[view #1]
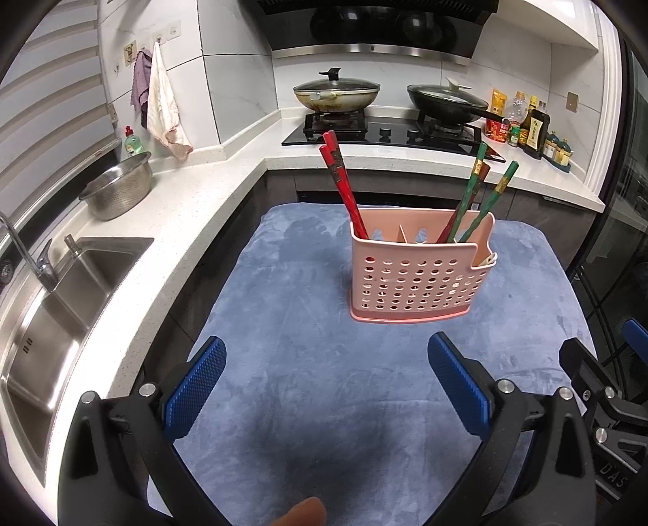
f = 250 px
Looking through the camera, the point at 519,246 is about 41.9 cm away.
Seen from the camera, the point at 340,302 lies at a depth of 36.6 cm.
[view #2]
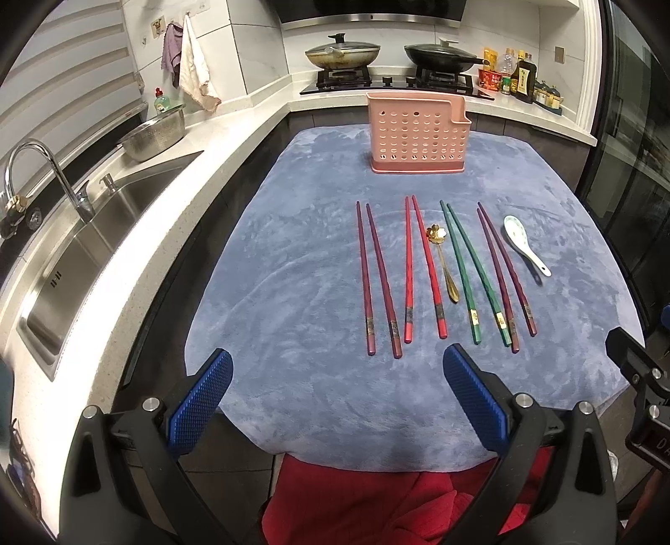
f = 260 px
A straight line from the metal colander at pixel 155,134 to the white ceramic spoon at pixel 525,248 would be 93.9 cm long.
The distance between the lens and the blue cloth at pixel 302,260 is 33.3 cm.
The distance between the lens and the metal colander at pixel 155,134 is 55.7 cm.
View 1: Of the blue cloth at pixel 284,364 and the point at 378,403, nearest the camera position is the point at 378,403.
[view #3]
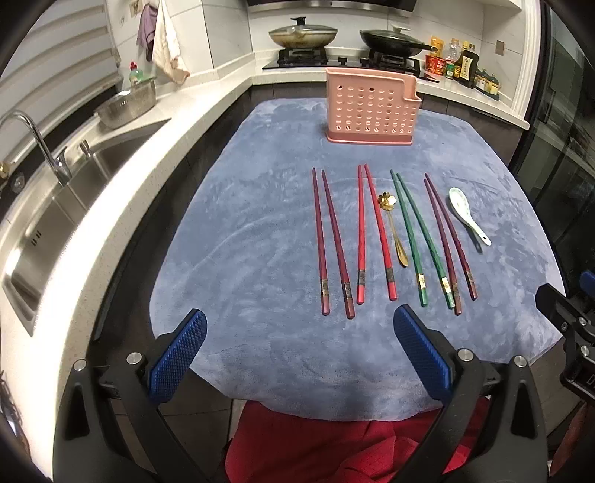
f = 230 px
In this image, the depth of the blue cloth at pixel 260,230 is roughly 30.1 cm.
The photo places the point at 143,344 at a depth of 29.0 cm.
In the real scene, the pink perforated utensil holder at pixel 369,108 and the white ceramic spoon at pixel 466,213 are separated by 24.9 cm, point to point.
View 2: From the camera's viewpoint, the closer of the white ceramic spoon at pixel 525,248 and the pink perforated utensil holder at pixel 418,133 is the white ceramic spoon.
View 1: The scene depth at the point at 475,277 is 27.0 cm.
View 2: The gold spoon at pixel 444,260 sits 30.7 cm from the camera.
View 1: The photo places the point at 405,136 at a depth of 74.7 cm.
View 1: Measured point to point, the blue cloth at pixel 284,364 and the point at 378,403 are 13.0 cm apart.
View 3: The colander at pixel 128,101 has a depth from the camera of 48.5 cm.
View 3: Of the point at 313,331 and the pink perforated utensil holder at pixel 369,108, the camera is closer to the point at 313,331.
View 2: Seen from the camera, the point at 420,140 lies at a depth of 38.7 cm.
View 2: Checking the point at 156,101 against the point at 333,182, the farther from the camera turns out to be the point at 156,101.
